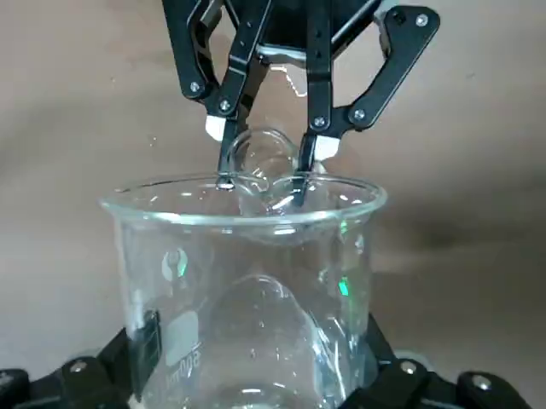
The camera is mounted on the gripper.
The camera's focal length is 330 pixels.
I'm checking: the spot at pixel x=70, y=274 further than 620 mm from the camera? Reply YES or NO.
NO

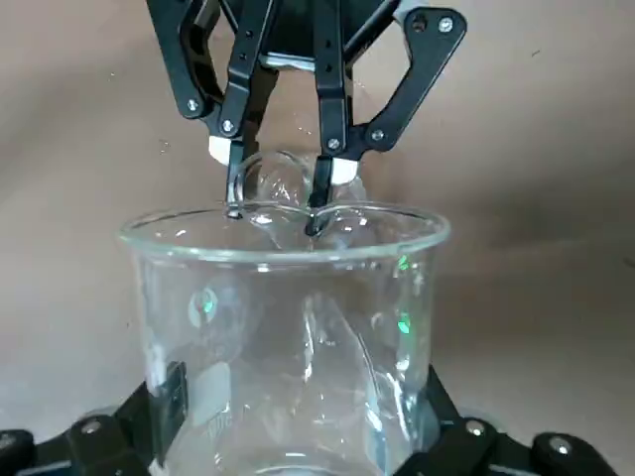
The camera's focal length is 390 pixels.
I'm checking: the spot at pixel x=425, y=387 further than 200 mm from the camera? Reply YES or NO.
NO

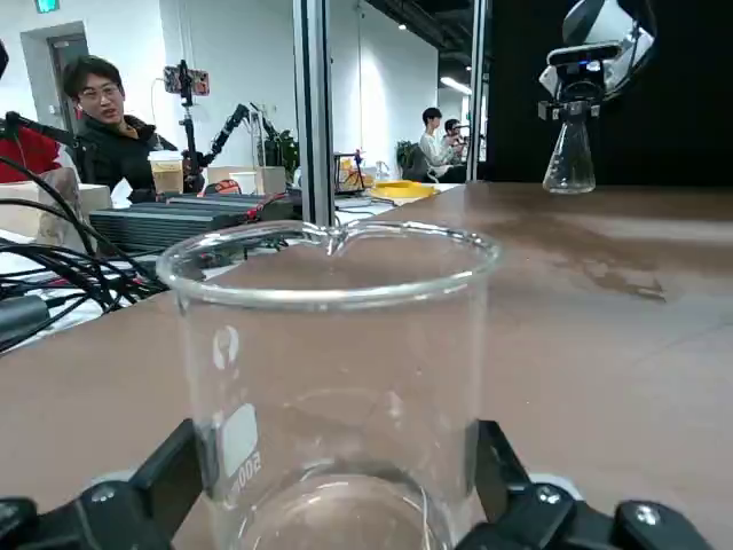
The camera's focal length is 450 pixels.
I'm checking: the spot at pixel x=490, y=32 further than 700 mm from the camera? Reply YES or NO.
YES

